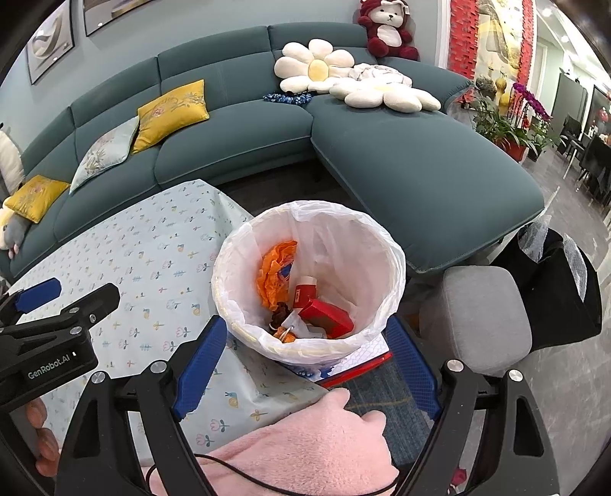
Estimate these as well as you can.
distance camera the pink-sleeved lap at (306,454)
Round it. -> 5 in.
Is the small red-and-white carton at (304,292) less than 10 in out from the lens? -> No.
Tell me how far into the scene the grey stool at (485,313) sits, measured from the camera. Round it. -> 17 in.
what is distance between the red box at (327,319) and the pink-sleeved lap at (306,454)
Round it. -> 11 in.
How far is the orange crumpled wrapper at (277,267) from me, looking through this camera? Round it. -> 16 in.
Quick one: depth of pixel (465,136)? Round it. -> 26 in.
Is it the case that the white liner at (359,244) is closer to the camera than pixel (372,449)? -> No.
